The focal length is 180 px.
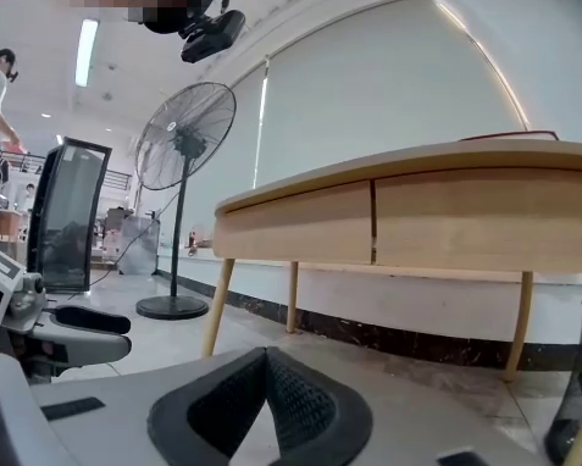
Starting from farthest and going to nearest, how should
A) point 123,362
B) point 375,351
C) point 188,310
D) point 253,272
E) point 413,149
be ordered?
point 253,272 → point 188,310 → point 375,351 → point 123,362 → point 413,149

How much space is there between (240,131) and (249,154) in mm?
395

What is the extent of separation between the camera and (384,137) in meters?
0.917

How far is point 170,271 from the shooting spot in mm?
1894

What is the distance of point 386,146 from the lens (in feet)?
2.973

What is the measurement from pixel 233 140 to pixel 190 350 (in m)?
1.895

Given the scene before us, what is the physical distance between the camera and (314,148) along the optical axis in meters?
1.169

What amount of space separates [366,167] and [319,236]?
0.389 ft

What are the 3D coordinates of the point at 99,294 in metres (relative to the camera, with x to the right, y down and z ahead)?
(-1.347, 0.400, 0.853)

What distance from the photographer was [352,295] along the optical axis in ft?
2.285

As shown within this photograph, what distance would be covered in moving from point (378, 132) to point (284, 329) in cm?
112.9

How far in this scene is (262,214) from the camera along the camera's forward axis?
36.7 cm

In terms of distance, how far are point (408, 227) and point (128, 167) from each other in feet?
31.234

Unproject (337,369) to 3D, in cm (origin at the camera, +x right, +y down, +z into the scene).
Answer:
(14.9, 39.6, 46.1)

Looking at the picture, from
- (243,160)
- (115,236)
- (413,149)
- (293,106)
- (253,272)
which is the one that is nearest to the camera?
(413,149)

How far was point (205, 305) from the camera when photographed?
926 mm

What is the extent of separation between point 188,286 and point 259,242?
1526mm

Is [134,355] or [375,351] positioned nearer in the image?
[134,355]

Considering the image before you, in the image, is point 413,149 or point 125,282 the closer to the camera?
point 413,149

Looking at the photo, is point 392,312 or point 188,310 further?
point 188,310

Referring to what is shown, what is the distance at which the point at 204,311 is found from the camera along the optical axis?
858mm

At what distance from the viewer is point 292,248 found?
31.4 centimetres

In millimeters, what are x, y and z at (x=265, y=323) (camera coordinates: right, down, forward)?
(-120, 449, 839)
